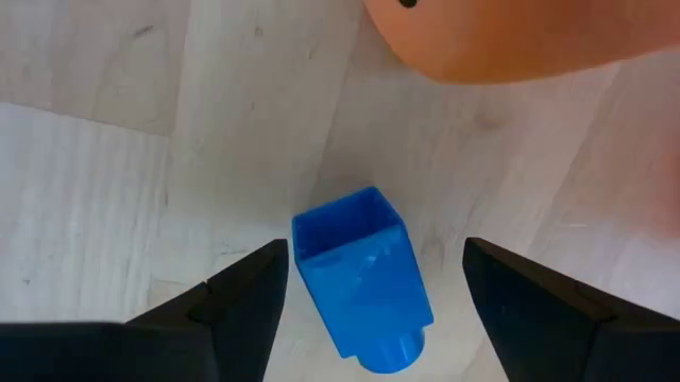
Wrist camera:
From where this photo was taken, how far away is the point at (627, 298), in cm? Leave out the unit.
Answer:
16.4
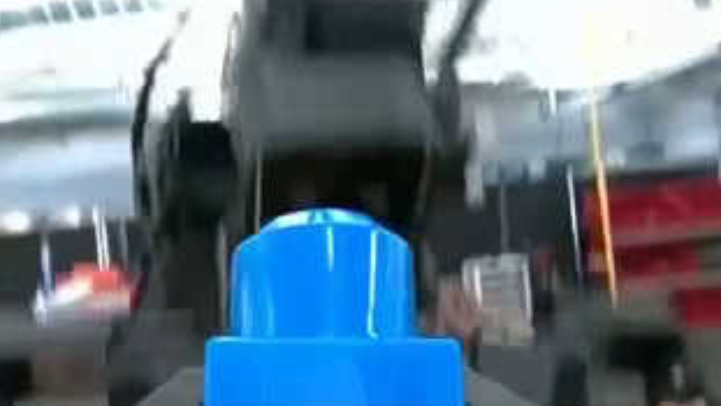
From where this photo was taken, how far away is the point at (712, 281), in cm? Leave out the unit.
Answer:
485.0
